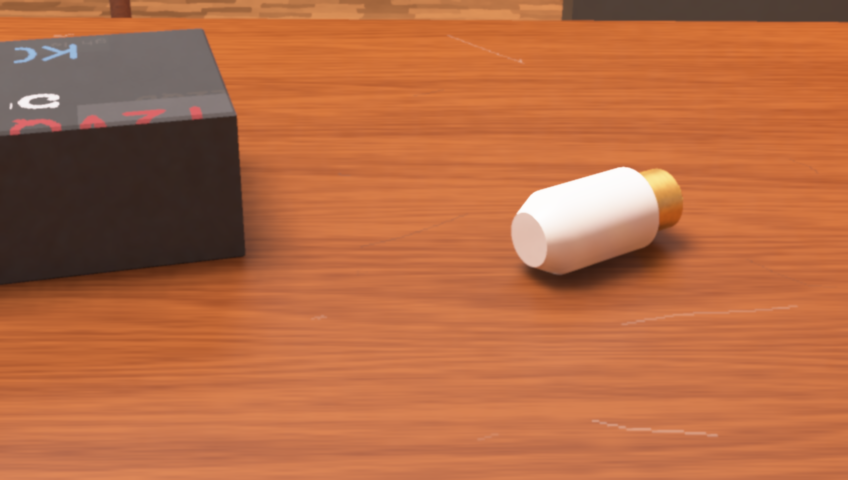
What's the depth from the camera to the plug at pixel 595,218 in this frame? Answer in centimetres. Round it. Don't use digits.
Twenty-nine centimetres
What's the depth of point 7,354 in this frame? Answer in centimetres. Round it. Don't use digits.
Twenty-six centimetres
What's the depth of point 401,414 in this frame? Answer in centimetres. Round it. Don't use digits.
Twenty-five centimetres
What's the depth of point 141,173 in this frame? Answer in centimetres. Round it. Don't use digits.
Twenty-nine centimetres
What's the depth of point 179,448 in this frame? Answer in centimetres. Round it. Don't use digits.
Twenty-three centimetres
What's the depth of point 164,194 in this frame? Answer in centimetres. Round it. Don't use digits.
Twenty-nine centimetres
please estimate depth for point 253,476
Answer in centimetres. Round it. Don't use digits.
Twenty-three centimetres
